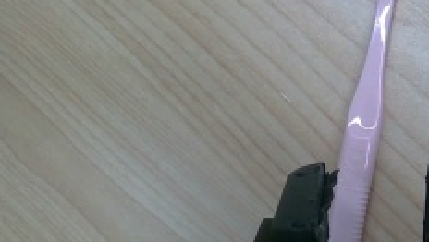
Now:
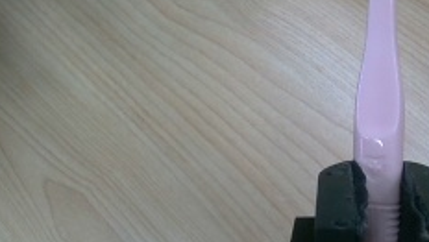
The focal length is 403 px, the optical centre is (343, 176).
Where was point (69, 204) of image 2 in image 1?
out of view
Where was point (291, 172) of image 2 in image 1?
[239, 23]
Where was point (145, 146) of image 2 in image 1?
[60, 5]
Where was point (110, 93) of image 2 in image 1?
out of view
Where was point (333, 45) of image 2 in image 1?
out of view
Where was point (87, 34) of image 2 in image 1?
out of view
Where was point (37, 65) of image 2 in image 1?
out of view
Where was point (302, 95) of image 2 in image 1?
out of view
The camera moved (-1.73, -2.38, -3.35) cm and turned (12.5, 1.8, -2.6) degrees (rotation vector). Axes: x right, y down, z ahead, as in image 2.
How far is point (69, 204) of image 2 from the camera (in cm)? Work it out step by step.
In image 1: out of view, so can't triangulate
Depth by eye ≈ 20.5 cm
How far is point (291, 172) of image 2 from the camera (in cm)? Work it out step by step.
In image 1: (239, 23)
Lens distortion: small
Corrected for the turn = (239, 23) rotated by (-12.5, -1.8, 2.6) degrees = (236, 112)
Parallax in y = 112 - 172 = -60 px
Pixels from centre = 112 - 176 = -64 px
Depth = (focal length × move down - pixels from centre × move ahead) / parallax = (403 × (-2.38) - (-64) × (-3.35)) / (-60) = (-959.14 - 214.4) / (-60) = -1173.54 / (-60) = 19.6 cm
